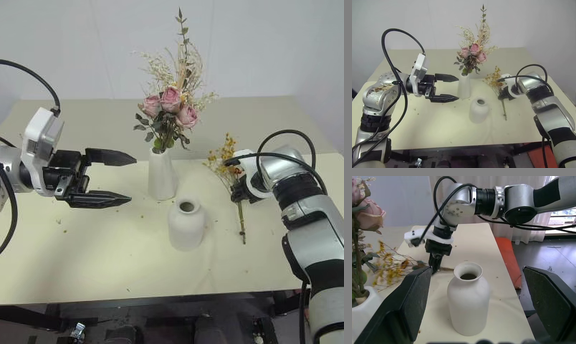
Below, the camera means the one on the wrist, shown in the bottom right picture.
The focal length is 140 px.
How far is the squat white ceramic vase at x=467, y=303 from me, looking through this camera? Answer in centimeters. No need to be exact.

22 centimeters

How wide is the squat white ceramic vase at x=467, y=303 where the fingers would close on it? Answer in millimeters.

70 millimeters

